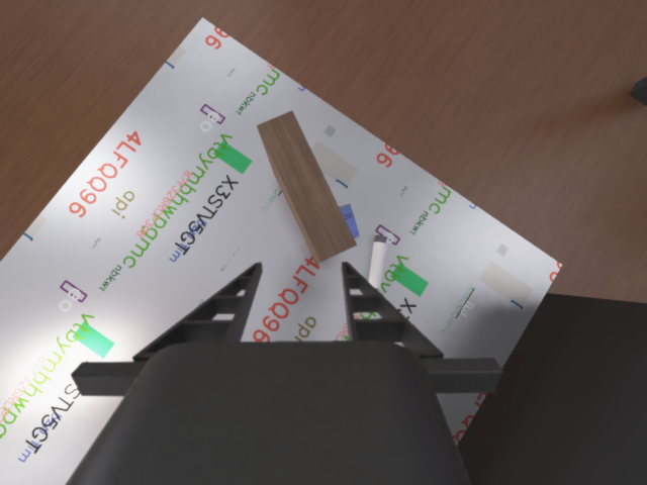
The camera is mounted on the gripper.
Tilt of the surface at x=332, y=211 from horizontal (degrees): 0 degrees
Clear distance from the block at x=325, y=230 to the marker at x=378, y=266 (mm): 49 millimeters
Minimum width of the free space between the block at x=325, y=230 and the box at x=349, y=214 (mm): 19 millimeters
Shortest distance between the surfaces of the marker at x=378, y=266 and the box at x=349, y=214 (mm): 23 millimeters
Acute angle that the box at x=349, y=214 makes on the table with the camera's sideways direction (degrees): 74 degrees
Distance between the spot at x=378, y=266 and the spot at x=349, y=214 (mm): 91 millimeters
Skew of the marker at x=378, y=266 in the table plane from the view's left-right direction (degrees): 82 degrees
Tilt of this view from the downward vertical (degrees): 6 degrees
